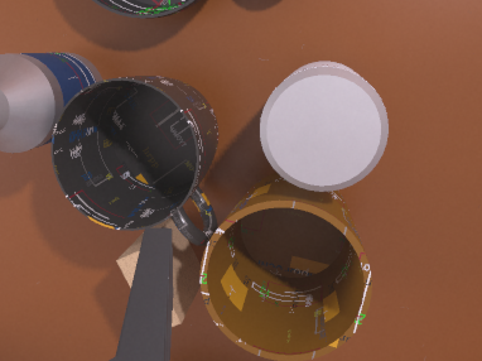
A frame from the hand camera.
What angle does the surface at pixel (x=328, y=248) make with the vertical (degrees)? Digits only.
90
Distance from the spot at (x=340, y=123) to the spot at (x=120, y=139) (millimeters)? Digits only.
202
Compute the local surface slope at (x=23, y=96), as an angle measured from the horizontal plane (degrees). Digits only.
55
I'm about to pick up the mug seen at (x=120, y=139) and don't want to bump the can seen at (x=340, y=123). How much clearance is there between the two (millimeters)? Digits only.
39
